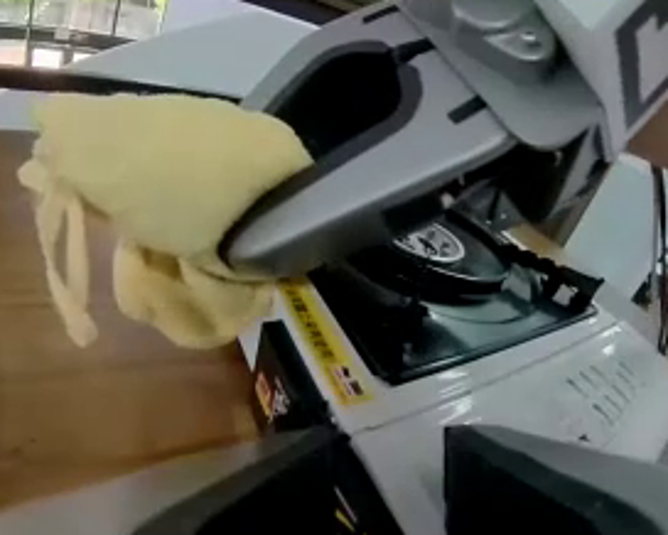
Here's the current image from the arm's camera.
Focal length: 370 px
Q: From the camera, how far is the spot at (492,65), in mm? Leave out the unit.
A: 113
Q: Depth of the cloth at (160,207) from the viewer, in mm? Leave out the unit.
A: 121
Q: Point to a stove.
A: (467,354)
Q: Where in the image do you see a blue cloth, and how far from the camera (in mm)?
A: No blue cloth in this image
